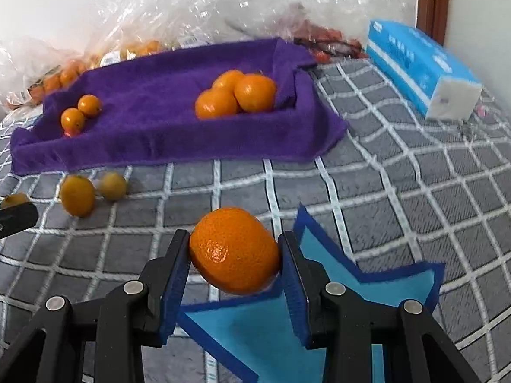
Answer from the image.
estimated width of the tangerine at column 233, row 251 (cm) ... 4
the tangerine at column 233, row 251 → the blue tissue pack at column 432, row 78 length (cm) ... 25
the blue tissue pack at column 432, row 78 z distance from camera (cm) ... 20
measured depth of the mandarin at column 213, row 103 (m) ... 0.24
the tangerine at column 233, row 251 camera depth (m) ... 0.10
